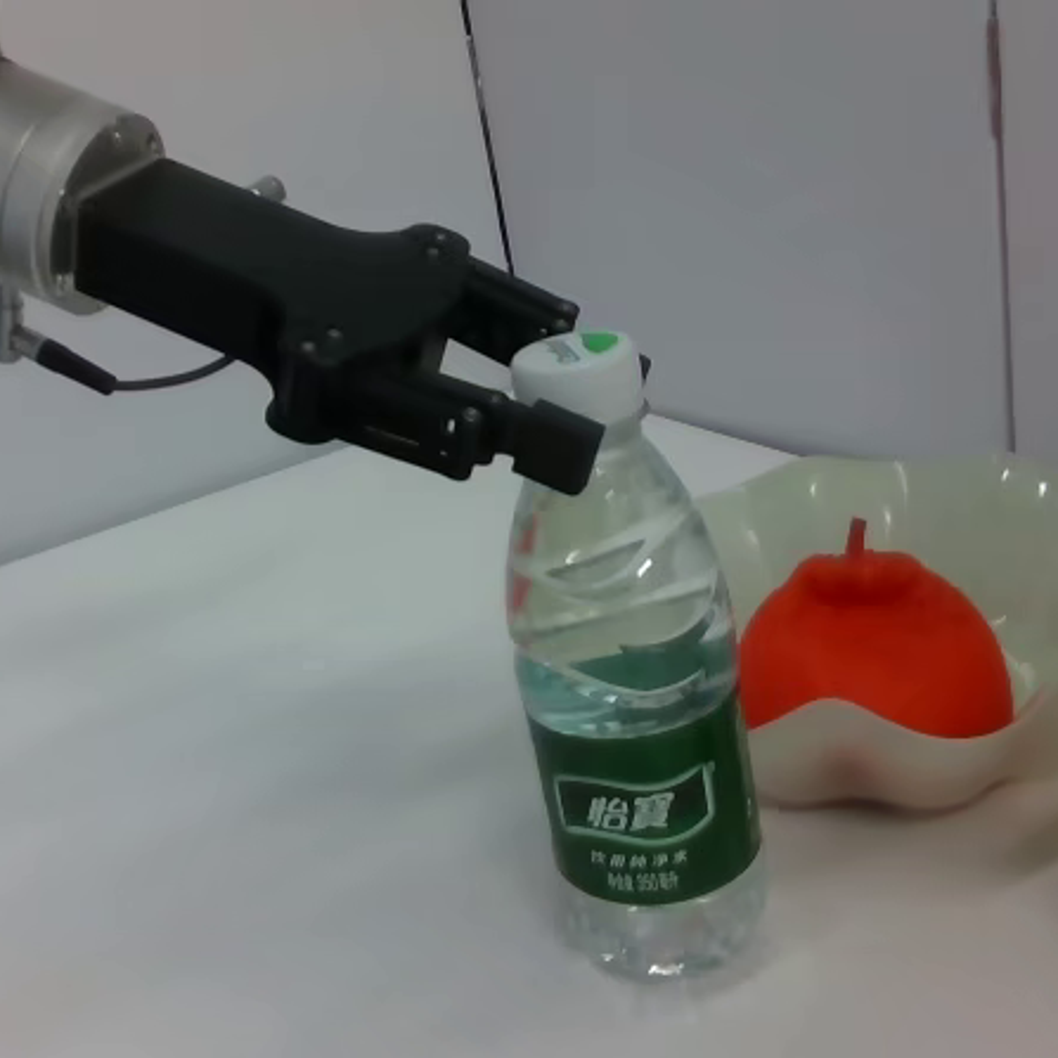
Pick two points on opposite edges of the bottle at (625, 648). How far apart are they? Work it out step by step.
True span ~ 18.0 cm
Endpoints: (573, 333), (679, 973)
Span in the image = sqrt((679 - 573)**2 + (973 - 333)**2) = 649 px
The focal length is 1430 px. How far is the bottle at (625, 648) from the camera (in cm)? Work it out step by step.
Depth = focal length * true span / span in the image = 1430 * 18.0 / 649 = 39.7 cm
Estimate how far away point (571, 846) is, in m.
0.399
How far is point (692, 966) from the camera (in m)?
0.404
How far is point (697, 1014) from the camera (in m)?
0.398
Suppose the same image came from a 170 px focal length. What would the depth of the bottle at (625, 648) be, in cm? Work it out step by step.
Depth = focal length * true span / span in the image = 170 * 18.0 / 649 = 4.7 cm
